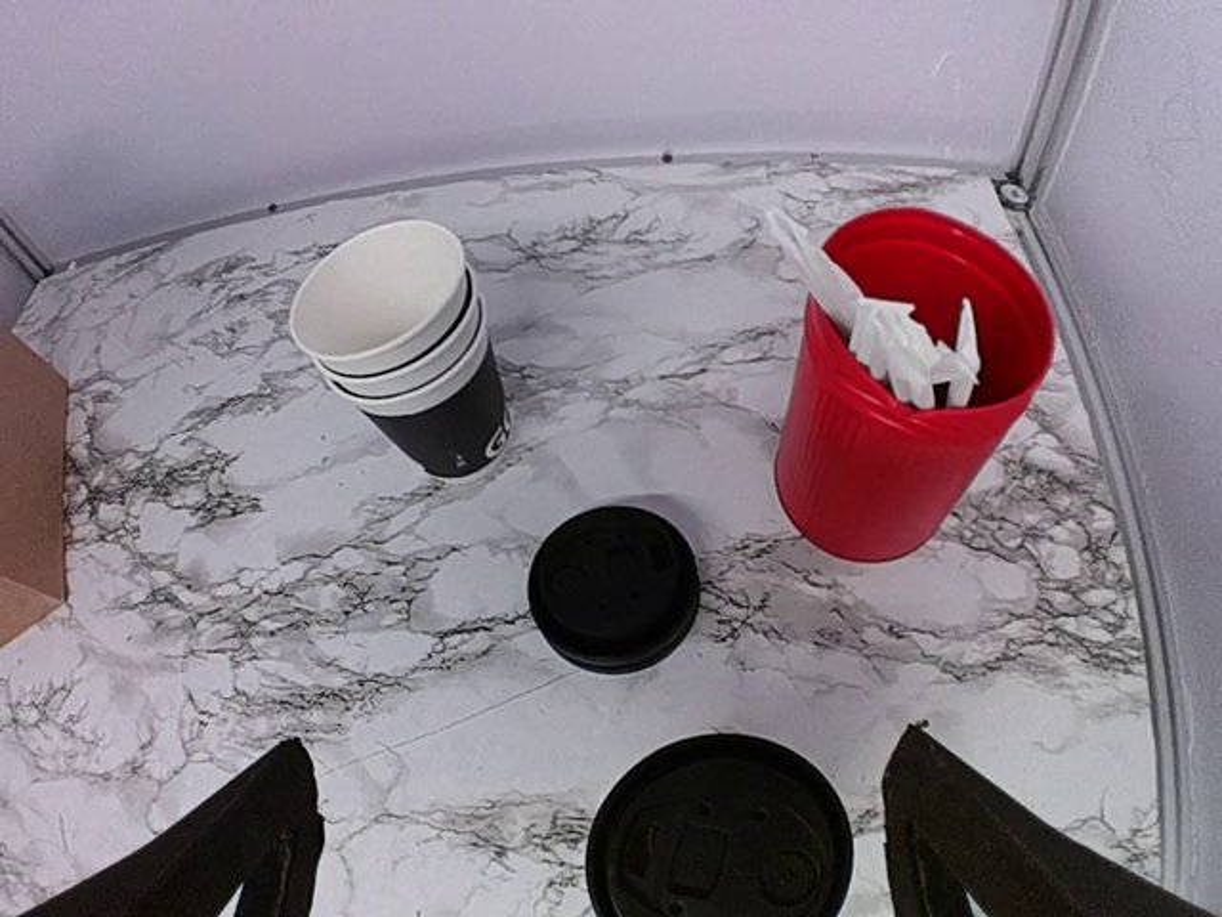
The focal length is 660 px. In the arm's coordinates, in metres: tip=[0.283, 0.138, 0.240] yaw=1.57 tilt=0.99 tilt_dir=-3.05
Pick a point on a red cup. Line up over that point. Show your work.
Red cup: pixel (871, 469)
Spot straight below the gripper: (647, 794)
Offset right in the picture ~ 0.095 m
Offset up in the picture ~ 0.119 m
Picture right, in the arm's axes = (cos(yaw), sin(yaw)) = (cos(1.57), sin(1.57)) = (0.001, 1.000)
Picture up, in the arm's axes = (-sin(yaw), cos(yaw)) = (-1.000, 0.001)
Move = offset right * picture right + offset up * picture up = 0.095 * (0.001, 1.000) + 0.119 * (-1.000, 0.001) = (-0.119, 0.095) m
Goal = tip + move = (0.283, 0.138) + (-0.119, 0.095) = (0.164, 0.233) m
Distance to move = sqrt((-0.119)**2 + 0.095**2) = 0.152 m
Lined up before moving (within 0.02 m)? 0.152 >= 0.02, so no
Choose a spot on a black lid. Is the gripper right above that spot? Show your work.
Black lid: pixel (722, 826)
Spot straight below the gripper: (647, 794)
Offset right in the picture ~ 0.023 m
Offset up in the picture ~ -0.011 m
Picture right, in the arm's axes = (cos(yaw), sin(yaw)) = (cos(1.57), sin(1.57)) = (0.001, 1.000)
Picture up, in the arm's axes = (-sin(yaw), cos(yaw)) = (-1.000, 0.001)
Move = offset right * picture right + offset up * picture up = 0.023 * (0.001, 1.000) + (-0.011) * (-1.000, 0.001) = (0.011, 0.023) m
Goal = tip + move = (0.283, 0.138) + (0.011, 0.023) = (0.294, 0.161) m
Distance to move = sqrt(0.011**2 + 0.023**2) = 0.025 m
Lined up (within 0.02 m)? 0.025 >= 0.02, so no
